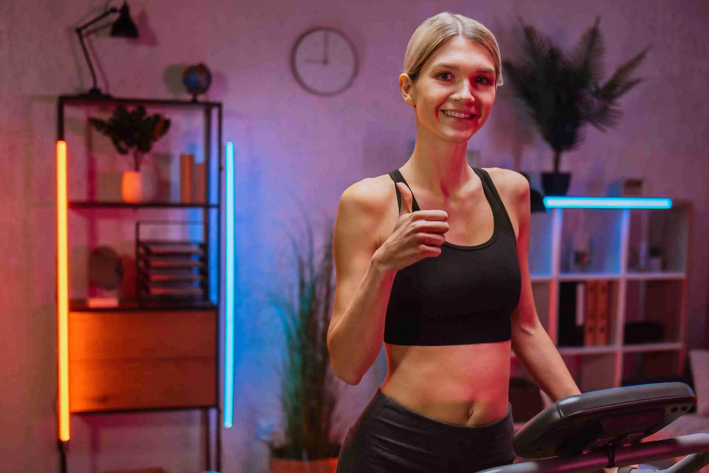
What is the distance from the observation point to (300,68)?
4074mm

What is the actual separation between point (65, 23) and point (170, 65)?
17.5 inches

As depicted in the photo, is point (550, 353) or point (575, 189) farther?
point (575, 189)

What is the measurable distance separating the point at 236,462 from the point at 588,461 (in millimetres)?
3179

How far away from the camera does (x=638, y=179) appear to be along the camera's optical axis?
4417 mm

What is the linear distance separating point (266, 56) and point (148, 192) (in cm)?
82

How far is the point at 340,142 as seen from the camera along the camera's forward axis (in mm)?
4147

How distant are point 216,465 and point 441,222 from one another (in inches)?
117

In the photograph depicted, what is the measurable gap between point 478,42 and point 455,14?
0.80ft

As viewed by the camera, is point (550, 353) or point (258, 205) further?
point (258, 205)

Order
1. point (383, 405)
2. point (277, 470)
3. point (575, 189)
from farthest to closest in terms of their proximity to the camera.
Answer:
point (575, 189) → point (277, 470) → point (383, 405)

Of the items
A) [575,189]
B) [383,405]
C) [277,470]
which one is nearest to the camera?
[383,405]

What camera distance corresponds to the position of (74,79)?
386cm

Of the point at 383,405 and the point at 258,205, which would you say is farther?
the point at 258,205

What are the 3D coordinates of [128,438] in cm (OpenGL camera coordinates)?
(-100, -90, -401)

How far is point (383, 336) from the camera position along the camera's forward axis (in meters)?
1.48

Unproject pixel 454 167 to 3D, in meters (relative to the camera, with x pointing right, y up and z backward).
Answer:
(0.18, 0.12, -1.58)

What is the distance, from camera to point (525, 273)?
5.37 ft

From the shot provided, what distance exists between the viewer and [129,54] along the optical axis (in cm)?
392

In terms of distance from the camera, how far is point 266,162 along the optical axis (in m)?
4.07

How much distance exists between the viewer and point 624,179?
14.8 ft

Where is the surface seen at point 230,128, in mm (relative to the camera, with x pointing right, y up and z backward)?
(-545, 477, -4040)

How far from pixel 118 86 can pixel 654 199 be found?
2.48 meters
